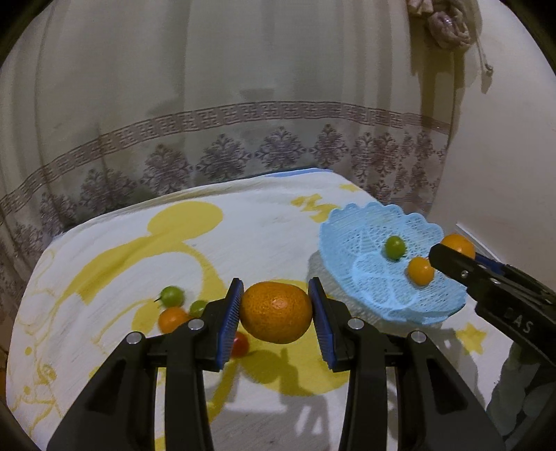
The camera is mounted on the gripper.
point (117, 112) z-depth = 317 mm.
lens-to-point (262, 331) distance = 91 mm.
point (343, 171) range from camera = 631 mm.
